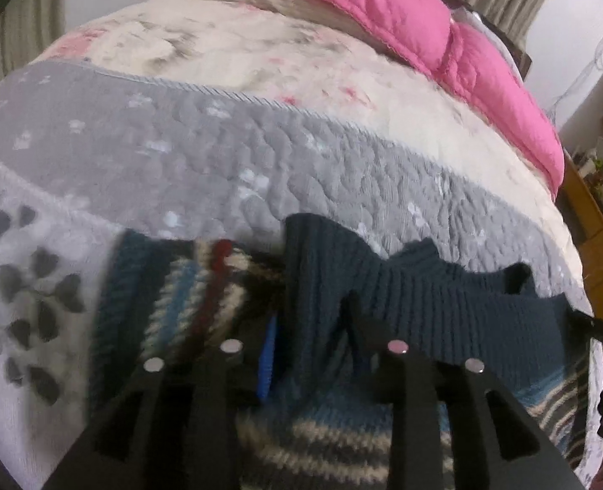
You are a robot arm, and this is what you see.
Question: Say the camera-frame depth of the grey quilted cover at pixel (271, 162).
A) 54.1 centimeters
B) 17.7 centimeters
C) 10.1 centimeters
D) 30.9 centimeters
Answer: B

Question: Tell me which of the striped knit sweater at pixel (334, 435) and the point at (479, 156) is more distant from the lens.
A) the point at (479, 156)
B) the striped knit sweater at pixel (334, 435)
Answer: A

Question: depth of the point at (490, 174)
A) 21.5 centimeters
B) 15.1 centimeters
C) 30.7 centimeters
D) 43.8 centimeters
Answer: C

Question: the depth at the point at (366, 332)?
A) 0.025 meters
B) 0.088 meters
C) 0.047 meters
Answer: B

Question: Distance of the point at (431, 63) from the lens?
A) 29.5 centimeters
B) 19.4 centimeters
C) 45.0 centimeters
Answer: C

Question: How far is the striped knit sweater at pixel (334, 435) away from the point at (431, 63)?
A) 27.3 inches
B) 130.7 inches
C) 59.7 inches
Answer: A

